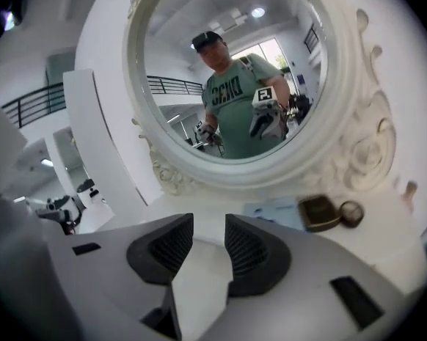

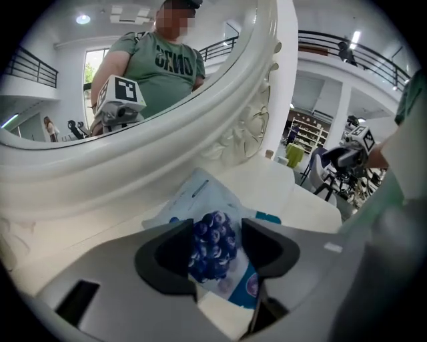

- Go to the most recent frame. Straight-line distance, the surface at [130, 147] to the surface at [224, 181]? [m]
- 0.150 m
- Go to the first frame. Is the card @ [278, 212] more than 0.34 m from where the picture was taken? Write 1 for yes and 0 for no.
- 0
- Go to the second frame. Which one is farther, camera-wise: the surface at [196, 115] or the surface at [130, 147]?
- the surface at [196, 115]
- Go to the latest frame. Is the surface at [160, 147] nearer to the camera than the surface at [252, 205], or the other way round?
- the surface at [160, 147]
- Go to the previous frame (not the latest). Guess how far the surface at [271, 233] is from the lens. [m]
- 0.068 m
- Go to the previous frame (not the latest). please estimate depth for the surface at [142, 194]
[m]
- 0.769 m
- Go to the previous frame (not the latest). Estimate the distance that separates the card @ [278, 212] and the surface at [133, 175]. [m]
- 0.861 m
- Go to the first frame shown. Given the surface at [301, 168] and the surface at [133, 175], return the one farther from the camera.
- the surface at [133, 175]
